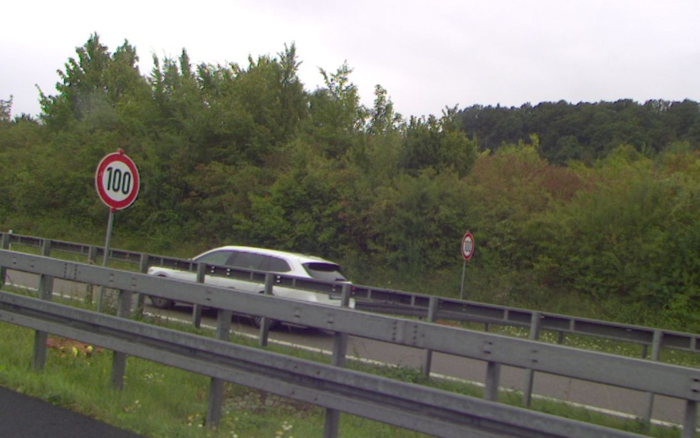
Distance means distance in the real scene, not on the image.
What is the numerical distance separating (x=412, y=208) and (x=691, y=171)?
30.6 feet

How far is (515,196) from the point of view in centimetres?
2529

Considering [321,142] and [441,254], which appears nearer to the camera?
[441,254]

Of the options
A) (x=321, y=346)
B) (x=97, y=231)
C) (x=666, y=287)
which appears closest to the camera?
(x=321, y=346)

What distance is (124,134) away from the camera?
33491mm

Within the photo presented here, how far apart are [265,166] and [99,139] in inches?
349

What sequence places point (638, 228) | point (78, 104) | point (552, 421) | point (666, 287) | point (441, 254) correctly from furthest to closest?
point (78, 104), point (441, 254), point (638, 228), point (666, 287), point (552, 421)

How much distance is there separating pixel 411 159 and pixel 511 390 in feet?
63.4

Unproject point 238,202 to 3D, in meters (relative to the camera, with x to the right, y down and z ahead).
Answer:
(-4.58, -0.61, 29.22)

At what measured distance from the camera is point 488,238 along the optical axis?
23907 mm

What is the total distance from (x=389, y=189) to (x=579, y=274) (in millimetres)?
7274

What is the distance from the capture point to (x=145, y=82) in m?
36.1

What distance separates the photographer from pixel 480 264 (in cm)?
2381

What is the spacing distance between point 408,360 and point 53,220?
31.3m

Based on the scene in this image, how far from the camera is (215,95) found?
3207 cm

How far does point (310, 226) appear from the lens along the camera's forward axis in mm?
26903

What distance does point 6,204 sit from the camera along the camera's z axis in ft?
127

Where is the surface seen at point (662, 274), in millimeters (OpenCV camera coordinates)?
(9010, 1545, 19887)

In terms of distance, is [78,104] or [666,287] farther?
[78,104]

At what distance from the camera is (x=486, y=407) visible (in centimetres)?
794

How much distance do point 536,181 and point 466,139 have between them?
4.74 metres

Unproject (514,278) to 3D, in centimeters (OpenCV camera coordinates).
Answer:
(536, 184, 2256)

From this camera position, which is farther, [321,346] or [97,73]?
[97,73]
